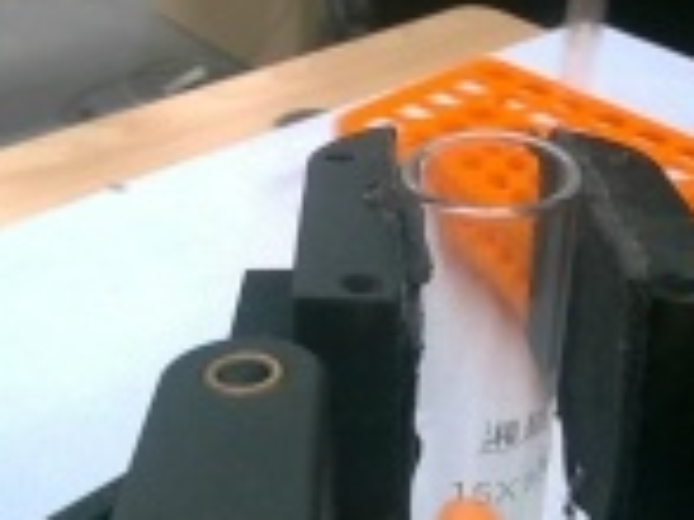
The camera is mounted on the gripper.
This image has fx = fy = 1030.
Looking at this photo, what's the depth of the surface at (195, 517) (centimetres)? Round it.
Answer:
The depth is 6 cm.
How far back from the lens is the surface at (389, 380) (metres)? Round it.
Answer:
Maybe 0.08 m.
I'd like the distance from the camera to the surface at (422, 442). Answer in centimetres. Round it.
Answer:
Close to 9 cm.
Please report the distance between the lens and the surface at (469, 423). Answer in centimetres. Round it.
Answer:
Approximately 9 cm.
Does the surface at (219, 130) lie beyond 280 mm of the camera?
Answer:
Yes
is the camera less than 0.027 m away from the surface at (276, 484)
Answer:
No
